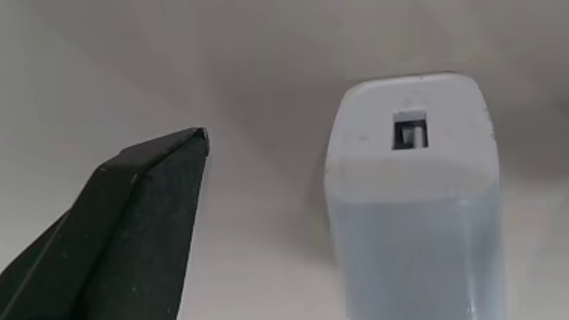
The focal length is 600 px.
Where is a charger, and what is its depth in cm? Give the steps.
Pixel: (418, 269)
Opposite edges: (340, 269), (502, 262)
Size in pixels = √((502 - 340)² + (269 - 262)²) = 162 px
Actual size ≈ 2.4 cm
Distance from the camera = focal length · actual size / size in pixels = 600 · 2.4 / 162 = 8.9 cm
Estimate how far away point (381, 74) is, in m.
0.103
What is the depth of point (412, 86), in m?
0.099
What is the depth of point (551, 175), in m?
0.106
